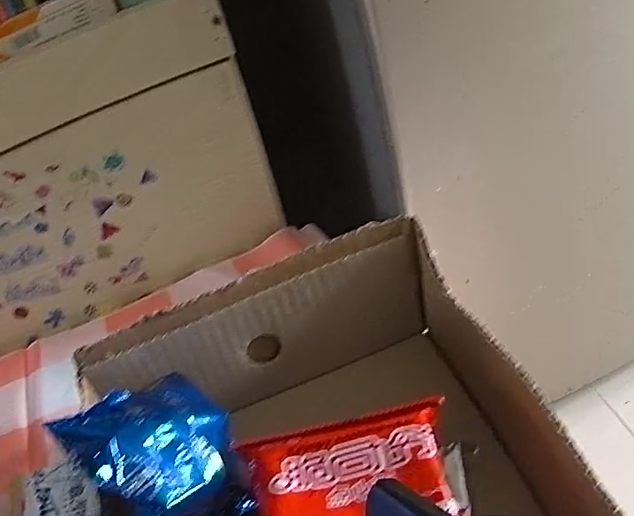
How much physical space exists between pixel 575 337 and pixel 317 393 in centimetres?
33.7

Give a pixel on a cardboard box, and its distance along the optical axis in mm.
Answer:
(333, 301), 345 mm

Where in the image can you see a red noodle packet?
(337, 513)

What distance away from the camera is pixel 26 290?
465mm

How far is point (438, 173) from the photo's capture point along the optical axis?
43.4cm

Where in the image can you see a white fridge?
(589, 80)

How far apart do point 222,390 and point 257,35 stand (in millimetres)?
320

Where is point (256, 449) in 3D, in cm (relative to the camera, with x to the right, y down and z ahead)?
(-2.5, 8.1, 27.2)

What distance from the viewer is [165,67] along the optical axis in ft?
1.40

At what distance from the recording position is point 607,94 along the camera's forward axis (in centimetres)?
44.9

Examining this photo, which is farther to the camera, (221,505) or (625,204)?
(625,204)

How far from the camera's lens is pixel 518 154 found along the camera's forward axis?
1.468 ft

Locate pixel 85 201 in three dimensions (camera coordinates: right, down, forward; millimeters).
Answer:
(-164, -42, 450)

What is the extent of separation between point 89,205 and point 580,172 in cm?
37.1

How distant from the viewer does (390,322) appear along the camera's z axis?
36.5cm

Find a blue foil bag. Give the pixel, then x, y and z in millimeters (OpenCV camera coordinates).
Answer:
[161, 465], at (-61, 82, 247)

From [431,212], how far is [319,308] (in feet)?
0.47

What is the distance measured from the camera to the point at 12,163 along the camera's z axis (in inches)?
16.23

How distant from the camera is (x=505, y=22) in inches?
15.27

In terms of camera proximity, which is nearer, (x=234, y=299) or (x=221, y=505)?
(x=221, y=505)

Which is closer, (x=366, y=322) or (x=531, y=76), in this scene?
(x=366, y=322)
